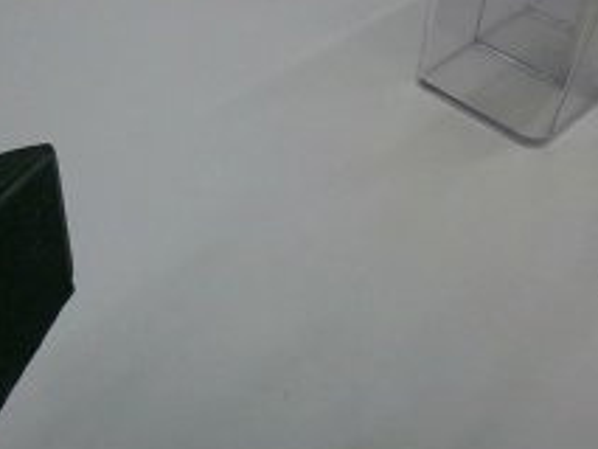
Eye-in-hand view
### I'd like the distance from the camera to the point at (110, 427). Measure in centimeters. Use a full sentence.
The point at (110, 427) appears at a camera distance of 15.7 centimeters.

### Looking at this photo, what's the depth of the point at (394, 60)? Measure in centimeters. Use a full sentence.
In this image, the depth of the point at (394, 60) is roughly 26.5 centimeters.

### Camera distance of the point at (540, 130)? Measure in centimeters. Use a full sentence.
The distance from the camera to the point at (540, 130) is 22.4 centimeters.

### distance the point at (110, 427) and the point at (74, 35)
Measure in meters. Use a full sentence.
Measured point to point, the point at (110, 427) and the point at (74, 35) are 0.196 meters apart.

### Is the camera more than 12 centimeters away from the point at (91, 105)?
yes

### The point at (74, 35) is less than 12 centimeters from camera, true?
no

